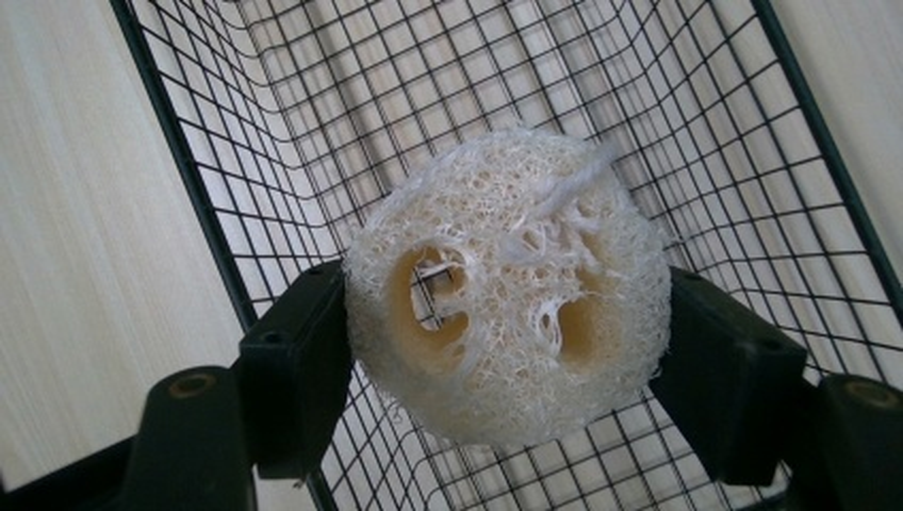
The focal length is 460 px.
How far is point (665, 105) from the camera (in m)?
0.185
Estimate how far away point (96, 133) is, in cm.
20.4
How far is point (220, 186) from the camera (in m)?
0.200
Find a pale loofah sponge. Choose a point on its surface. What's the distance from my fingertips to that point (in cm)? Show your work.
Where the fingertips would meet: pixel (487, 282), depth: about 11.2 cm
Pale loofah sponge: pixel (507, 288), depth: about 7.3 cm
Forward = object depth - fingertip depth = 7.3 - 11.2 = -3.9 cm
Right of the fingertips: about 0.0 cm
Down from the fingertips: about -0.1 cm
Distance = sqrt(forward^2 + right^2 + down^2) = sqrt((-3.9)^2 + 0.0^2 + (-0.1)^2) = 3.9 cm
